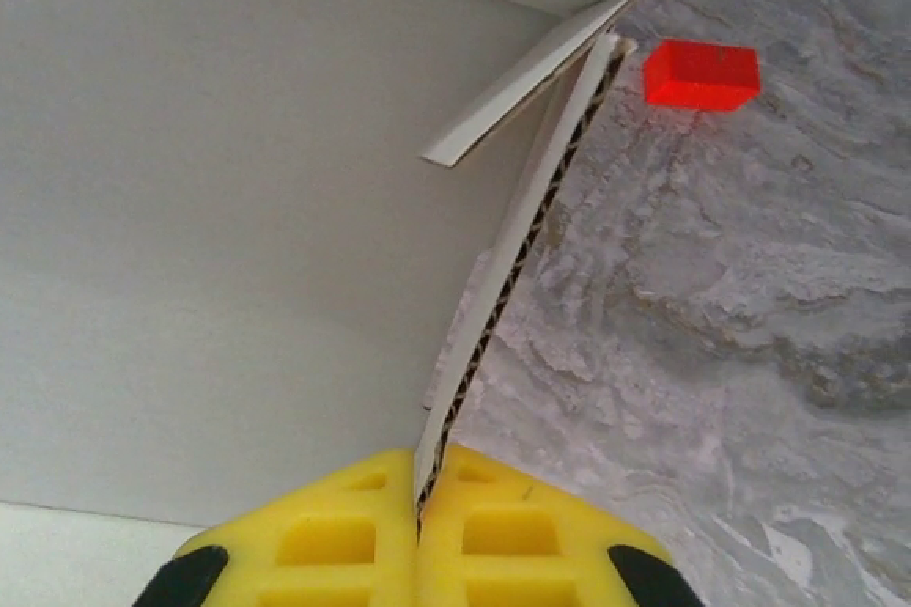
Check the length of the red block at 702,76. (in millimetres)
Approximately 69mm.
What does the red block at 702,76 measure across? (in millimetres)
I'd say 41mm.
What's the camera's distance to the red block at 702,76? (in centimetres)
The depth is 36.4cm.
